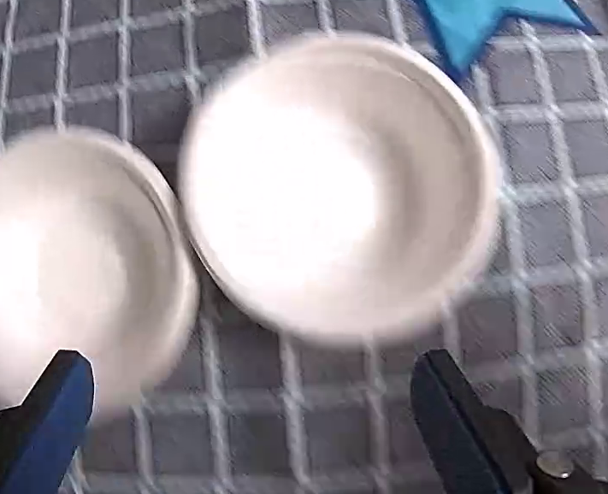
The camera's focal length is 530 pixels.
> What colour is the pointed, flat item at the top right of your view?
Teal blue
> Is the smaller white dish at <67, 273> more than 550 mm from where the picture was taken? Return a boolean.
false
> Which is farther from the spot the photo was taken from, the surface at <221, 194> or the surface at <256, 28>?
surface at <256, 28>
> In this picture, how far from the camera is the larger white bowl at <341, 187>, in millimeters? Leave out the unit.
271
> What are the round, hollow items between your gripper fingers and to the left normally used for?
Holding food
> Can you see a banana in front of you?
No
